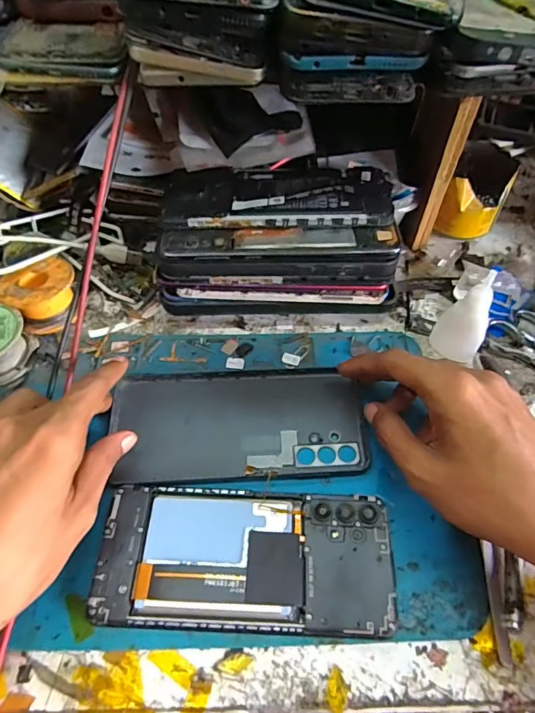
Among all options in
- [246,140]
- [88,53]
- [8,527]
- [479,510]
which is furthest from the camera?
[246,140]

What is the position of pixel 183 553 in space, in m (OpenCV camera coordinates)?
(-0.046, 0.107, 0.249)

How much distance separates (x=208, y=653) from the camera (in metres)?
0.23

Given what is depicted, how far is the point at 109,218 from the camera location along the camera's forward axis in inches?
15.02

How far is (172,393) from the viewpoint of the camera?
0.31 meters

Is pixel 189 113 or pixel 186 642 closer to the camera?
pixel 186 642

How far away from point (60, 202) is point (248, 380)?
0.23 m

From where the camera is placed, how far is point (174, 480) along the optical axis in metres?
0.28

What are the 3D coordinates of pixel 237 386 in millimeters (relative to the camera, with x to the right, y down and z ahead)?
(-21, 21, 317)

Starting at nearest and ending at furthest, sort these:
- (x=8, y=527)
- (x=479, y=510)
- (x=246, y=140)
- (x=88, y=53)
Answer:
(x=8, y=527) < (x=479, y=510) < (x=88, y=53) < (x=246, y=140)

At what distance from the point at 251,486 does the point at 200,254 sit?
14.9 centimetres

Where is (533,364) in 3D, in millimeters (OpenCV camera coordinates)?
(192, 6, 330)

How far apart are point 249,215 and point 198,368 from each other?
4.32 inches

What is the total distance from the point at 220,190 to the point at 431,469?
8.99 inches

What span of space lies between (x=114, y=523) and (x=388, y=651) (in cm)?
16.1

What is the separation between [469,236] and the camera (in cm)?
39.7

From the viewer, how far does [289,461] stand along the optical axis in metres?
0.29

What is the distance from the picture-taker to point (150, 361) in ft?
1.08

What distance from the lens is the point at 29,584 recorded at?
196 mm

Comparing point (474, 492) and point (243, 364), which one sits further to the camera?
point (243, 364)

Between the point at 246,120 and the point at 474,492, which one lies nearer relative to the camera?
the point at 474,492

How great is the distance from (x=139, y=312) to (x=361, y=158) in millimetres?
214

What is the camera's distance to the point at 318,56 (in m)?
0.23
